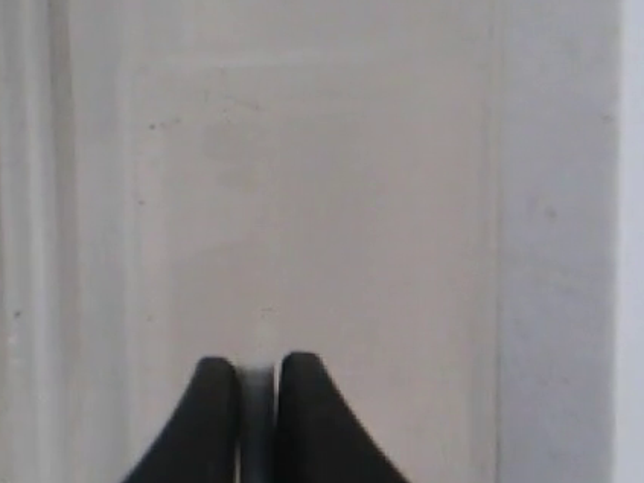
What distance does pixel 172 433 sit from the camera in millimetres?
92

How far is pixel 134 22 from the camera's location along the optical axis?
12.8 cm

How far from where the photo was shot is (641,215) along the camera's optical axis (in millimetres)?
120

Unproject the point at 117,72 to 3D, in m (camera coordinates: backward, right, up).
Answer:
(-0.130, -0.036, 0.030)

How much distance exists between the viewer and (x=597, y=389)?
129mm

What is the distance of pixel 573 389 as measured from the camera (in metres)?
0.131

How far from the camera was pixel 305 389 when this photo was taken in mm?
104

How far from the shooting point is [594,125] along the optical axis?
0.122 meters

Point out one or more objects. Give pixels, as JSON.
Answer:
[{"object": "top drawers", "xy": [282, 183]}]

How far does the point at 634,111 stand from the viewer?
0.388 ft
